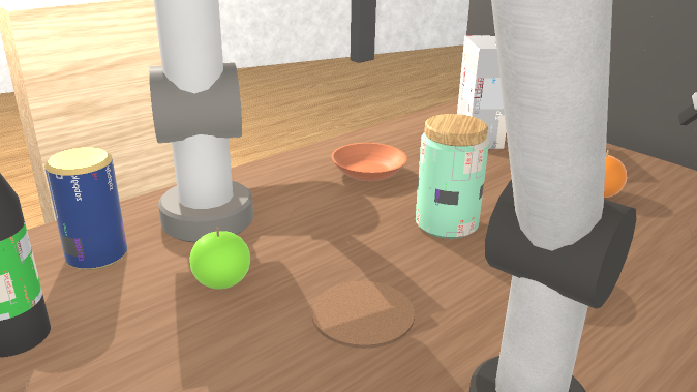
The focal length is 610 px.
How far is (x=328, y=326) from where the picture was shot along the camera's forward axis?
593 millimetres

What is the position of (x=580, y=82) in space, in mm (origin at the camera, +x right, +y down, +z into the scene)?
(111, -54, 289)

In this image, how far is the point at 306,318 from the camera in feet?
2.00

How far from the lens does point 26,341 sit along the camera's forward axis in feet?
1.84

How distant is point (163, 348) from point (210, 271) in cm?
8.8

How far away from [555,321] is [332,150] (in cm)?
62.6

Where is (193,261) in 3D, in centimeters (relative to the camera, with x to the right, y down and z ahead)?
(-15.8, 6.6, 62.9)

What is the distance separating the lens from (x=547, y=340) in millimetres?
422

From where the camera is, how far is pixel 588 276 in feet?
1.22

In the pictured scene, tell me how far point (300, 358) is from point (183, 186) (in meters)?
0.28

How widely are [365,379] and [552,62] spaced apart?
348 mm

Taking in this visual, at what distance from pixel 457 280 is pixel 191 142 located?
337mm

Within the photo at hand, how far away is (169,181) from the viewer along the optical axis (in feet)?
6.90

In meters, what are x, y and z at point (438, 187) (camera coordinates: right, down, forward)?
(0.107, -0.010, 0.720)

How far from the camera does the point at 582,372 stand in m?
0.55

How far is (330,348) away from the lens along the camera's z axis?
57.2 cm

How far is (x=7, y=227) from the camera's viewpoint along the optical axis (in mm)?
515
